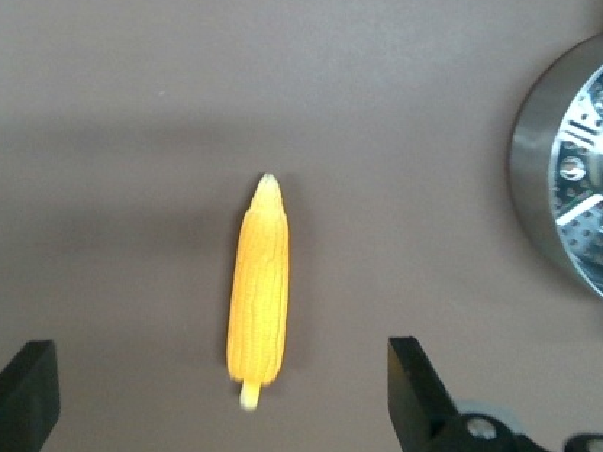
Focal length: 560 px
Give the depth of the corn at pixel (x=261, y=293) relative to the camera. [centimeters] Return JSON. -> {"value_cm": 46.5}
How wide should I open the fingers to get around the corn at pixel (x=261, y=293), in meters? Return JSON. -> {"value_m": 0.049}
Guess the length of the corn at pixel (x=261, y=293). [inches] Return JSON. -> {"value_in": 8.4}
